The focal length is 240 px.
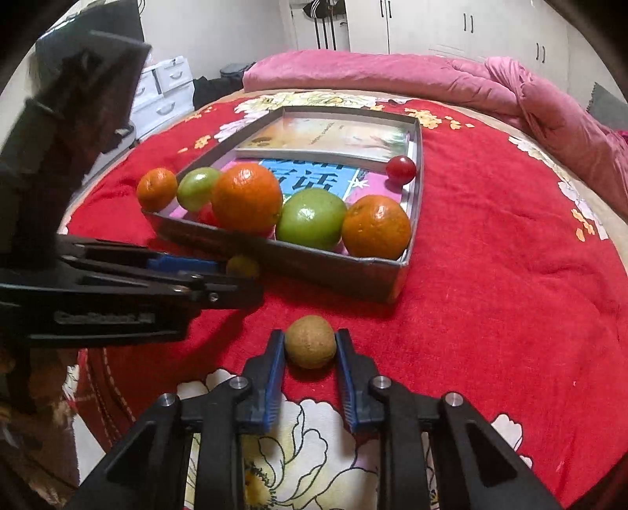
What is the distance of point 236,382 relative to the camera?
0.075m

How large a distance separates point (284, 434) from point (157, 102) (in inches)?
65.12

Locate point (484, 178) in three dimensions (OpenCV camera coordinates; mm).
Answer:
(195, -109, 205)

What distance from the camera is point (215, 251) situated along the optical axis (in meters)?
0.168

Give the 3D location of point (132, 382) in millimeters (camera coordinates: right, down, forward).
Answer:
(-122, 74, 118)

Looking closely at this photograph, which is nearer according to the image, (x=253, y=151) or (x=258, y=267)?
(x=258, y=267)

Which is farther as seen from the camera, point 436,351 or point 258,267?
point 258,267

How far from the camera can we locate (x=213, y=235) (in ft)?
0.498

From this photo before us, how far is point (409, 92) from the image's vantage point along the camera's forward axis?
49.8 cm

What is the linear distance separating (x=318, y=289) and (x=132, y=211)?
0.264 metres

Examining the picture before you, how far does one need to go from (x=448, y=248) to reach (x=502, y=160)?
0.229 meters

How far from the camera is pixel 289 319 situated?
0.458 ft

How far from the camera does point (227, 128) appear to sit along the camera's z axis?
351 millimetres

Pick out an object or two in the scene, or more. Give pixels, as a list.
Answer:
- rumpled pink quilt (451,79)

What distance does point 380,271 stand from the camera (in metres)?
0.121

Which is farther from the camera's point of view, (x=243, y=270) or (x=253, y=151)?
(x=253, y=151)

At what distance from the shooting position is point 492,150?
242 millimetres

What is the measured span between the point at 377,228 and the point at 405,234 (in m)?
0.016
